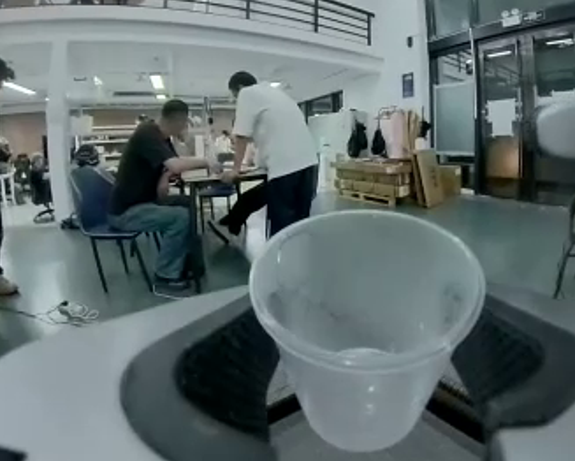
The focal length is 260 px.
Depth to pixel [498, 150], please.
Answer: 2.92 metres.
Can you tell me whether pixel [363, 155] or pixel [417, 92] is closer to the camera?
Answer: Pixel [417, 92].
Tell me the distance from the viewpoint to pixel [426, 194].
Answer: 3.14 metres.
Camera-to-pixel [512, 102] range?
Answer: 2.47 metres.
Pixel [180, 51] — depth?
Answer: 3.32 metres.
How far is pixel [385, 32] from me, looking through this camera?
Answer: 3.77 metres.
